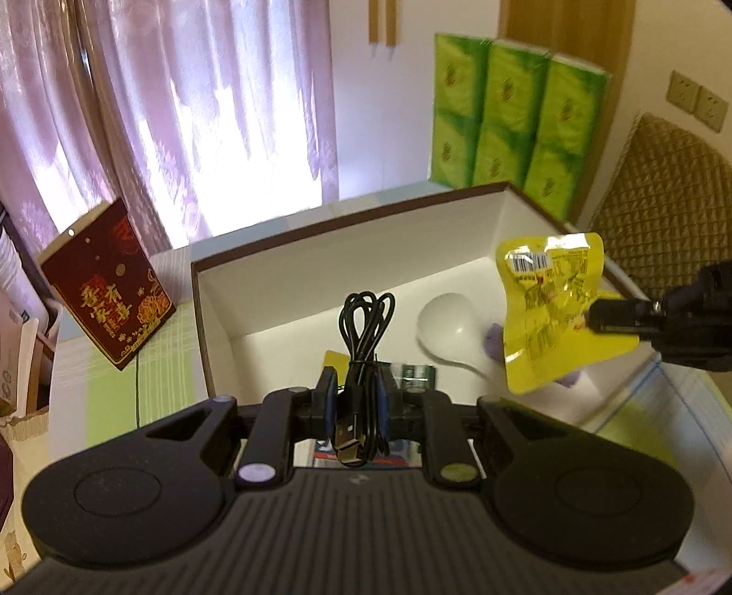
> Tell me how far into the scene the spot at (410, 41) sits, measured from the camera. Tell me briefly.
I'd say 0.632 m.
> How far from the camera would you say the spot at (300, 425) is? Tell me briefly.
0.094 m from the camera.
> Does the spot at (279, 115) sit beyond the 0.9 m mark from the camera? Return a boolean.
True
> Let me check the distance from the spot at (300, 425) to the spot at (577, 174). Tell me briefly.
Roughly 0.515 m.
